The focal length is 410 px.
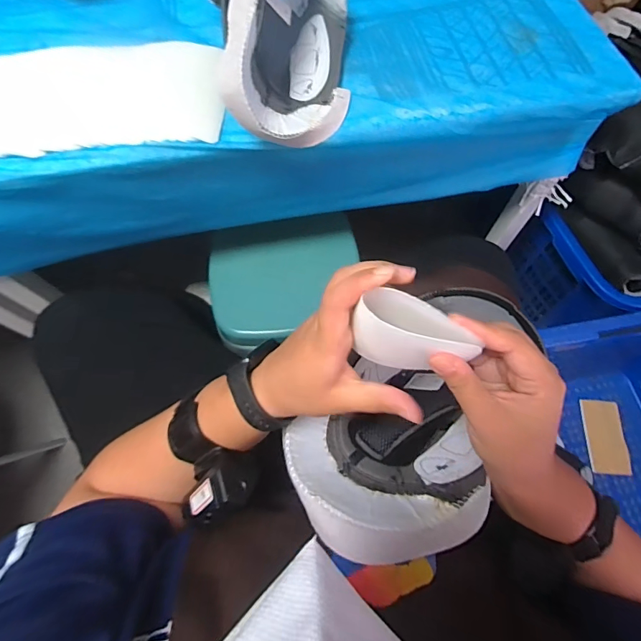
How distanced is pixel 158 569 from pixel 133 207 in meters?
0.429

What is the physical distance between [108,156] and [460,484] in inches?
19.59

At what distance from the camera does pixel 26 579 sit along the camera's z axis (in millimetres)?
292

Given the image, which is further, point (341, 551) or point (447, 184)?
point (447, 184)

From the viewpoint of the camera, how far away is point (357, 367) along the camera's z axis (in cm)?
40.5

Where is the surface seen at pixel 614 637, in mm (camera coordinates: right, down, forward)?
(186, 196, 275)

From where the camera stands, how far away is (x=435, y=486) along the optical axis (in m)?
0.358

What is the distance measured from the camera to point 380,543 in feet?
1.028

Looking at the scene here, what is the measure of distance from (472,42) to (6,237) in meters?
0.698

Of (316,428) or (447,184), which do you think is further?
(447,184)

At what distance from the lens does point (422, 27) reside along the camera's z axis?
0.553m

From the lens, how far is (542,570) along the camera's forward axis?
0.303 meters

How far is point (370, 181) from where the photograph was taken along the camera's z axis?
62.1 cm

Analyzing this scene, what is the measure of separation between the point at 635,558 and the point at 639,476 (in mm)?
936

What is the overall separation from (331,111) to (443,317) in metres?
0.348

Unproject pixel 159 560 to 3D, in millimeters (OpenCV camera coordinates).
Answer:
(-107, 159, 313)

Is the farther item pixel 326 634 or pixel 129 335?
pixel 129 335

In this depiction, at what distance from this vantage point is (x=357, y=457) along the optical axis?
0.376m

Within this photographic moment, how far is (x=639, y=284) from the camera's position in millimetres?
789

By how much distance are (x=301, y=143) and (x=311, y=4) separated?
22.9 centimetres

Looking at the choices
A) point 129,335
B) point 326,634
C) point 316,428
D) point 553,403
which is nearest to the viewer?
point 326,634

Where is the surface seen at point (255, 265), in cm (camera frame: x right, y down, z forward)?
(-12.0, -11.2, 79.1)

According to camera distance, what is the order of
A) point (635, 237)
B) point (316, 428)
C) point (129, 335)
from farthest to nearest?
point (635, 237) > point (129, 335) > point (316, 428)
